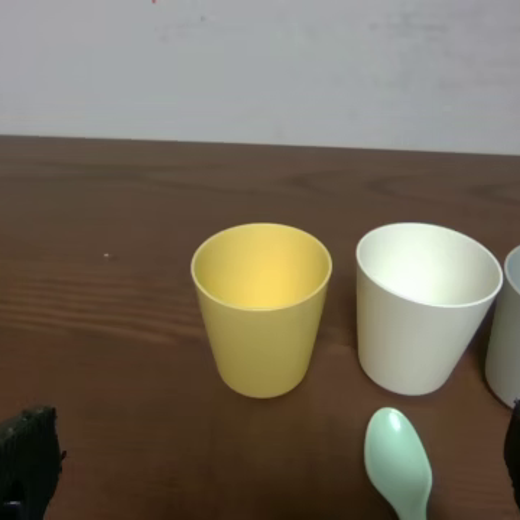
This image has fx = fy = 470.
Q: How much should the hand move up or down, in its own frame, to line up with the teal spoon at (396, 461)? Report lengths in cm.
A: 12.5 centimeters down
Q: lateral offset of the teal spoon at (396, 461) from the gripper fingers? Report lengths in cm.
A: 6.4 centimeters to the right
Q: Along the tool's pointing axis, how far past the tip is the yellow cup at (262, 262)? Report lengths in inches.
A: Roughly 7.6 inches
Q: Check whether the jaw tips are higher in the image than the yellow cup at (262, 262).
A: No
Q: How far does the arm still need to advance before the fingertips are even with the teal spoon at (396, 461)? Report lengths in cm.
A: Roughly 9.9 centimeters
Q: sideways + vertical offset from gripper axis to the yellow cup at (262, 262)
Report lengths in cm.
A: 0.7 centimeters to the left; 5.7 centimeters down
